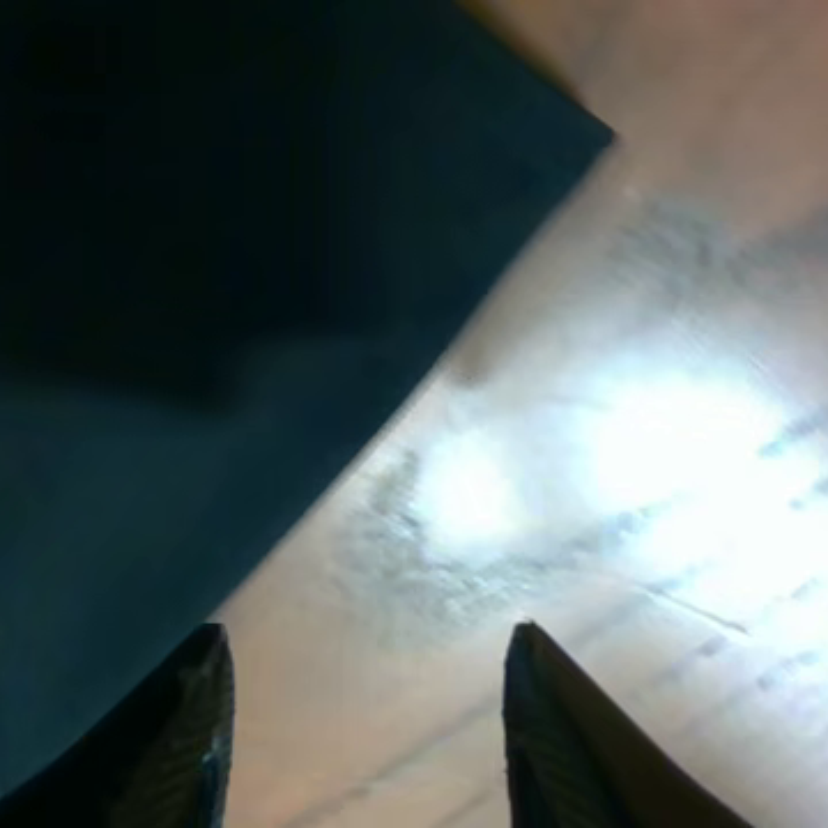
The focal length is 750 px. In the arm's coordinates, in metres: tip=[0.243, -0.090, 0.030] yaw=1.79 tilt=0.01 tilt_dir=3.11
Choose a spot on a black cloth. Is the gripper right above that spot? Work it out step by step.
Black cloth: at (51, 334)
Spot straight below the gripper: (370, 504)
Gap right in the image ≈ -0.052 m
Gap up in the image ≈ 0.032 m
Image right, in the arm's axes = (cos(yaw), sin(yaw)) = (cos(1.79), sin(1.79)) = (-0.217, 0.976)
Image up, in the arm's axes = (-sin(yaw), cos(yaw)) = (-0.976, -0.217)
Move = gap right · image right + gap up · image up = -0.052 · (-0.217, 0.976) + 0.032 · (-0.976, -0.217) = (-0.020, -0.058) m
Goal = tip + move = (0.243, -0.090) + (-0.020, -0.058) = (0.223, -0.148) m
Distance to move = √((-0.020)² + (-0.058)²) = 0.061 m
Lined up (within 0.02 m)? 0.061 ≥ 0.02, so no
